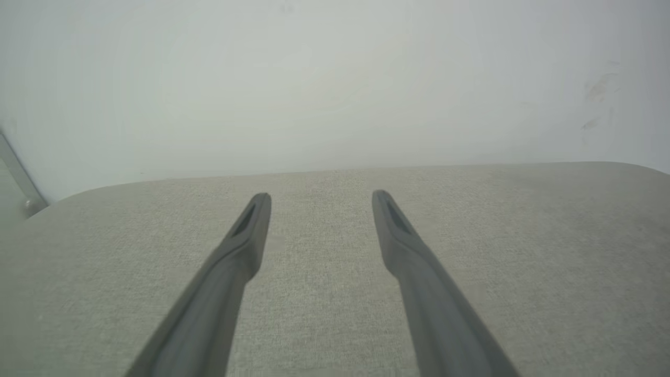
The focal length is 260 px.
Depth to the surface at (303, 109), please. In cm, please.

54.9 centimetres

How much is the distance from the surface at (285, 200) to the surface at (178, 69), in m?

0.378 metres

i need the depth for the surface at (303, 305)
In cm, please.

20.4 centimetres

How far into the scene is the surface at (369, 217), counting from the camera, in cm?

30.3 centimetres

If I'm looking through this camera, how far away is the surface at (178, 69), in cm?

49.4 centimetres

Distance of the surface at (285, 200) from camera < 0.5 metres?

Yes

